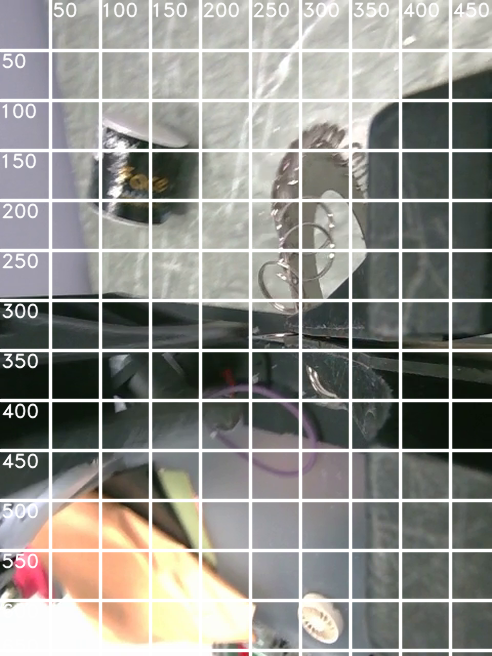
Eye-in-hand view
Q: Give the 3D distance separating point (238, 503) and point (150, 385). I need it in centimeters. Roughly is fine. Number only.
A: 28
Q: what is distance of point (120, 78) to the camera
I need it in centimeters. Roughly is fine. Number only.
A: 54
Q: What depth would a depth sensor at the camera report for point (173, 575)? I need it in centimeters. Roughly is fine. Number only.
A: 70
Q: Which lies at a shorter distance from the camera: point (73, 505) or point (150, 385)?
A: point (150, 385)
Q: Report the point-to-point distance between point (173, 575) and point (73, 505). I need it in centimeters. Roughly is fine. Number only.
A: 26
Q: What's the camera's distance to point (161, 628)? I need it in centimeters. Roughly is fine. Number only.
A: 73
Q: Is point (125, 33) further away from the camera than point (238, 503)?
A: no
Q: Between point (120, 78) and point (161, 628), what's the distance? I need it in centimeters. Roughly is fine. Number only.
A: 91
